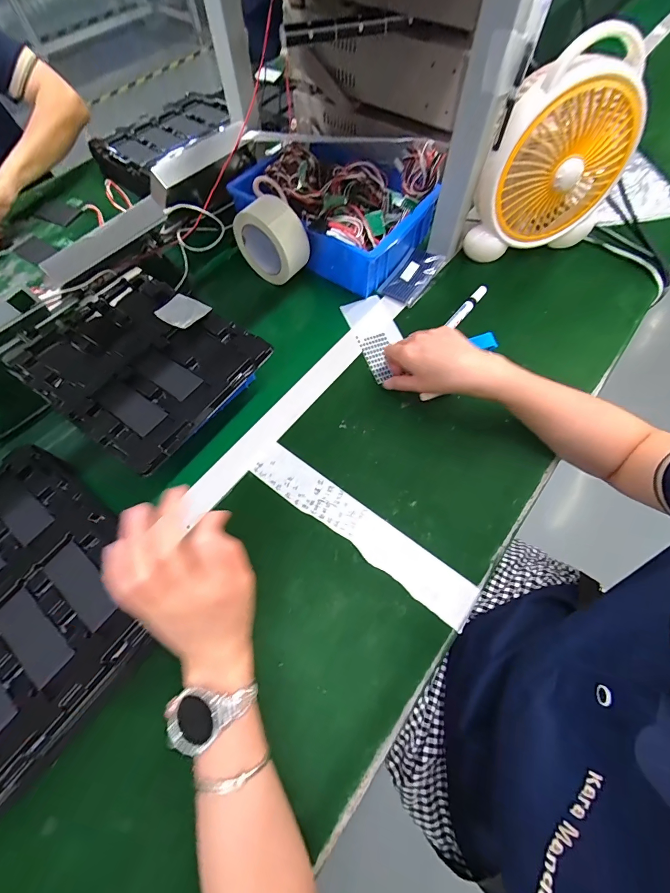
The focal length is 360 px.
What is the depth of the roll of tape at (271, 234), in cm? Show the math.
Opposite edges: (245, 207), (296, 274)
Real size ≈ 13.1 cm
Size in pixels = √((296 - 245)² + (274 - 207)²) = 84 px
Depth = focal length · real size / size in pixels = 360 · 13.1 / 84 = 56.1 cm
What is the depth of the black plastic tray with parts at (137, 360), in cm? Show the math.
Opposite edges: (55, 317), (195, 433)
Real size ≈ 23.2 cm
Size in pixels = √((195 - 55)² + (433 - 317)²) = 182 px
Depth = focal length · real size / size in pixels = 360 · 23.2 / 182 = 45.9 cm
